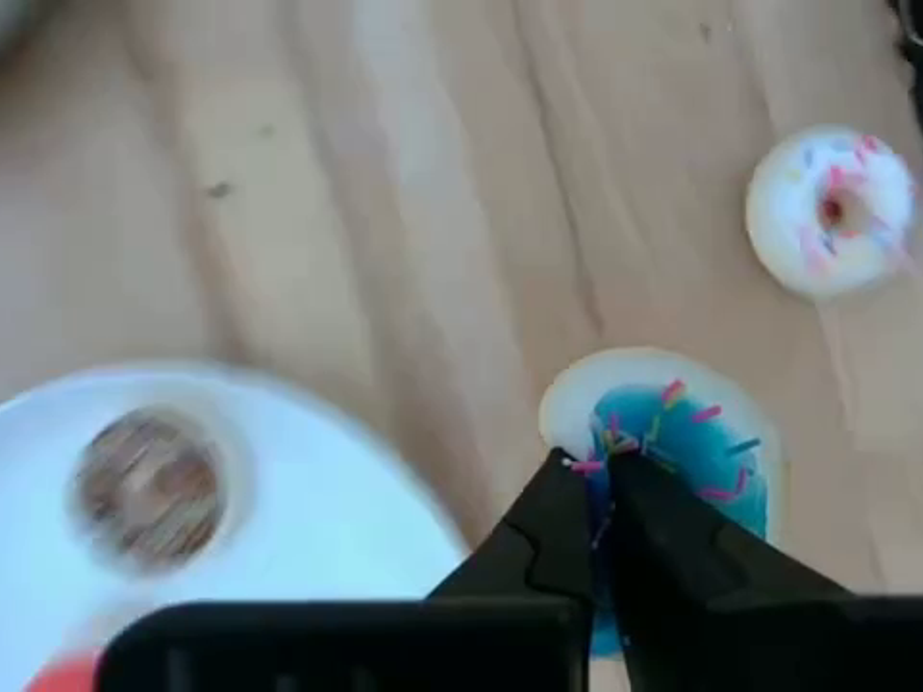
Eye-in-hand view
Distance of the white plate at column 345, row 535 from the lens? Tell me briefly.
The white plate at column 345, row 535 sits about 7.7 in away.
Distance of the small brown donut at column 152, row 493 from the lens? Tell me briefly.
The small brown donut at column 152, row 493 sits about 7.5 in away.
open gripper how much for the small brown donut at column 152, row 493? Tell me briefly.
I'd say 1.8 in.
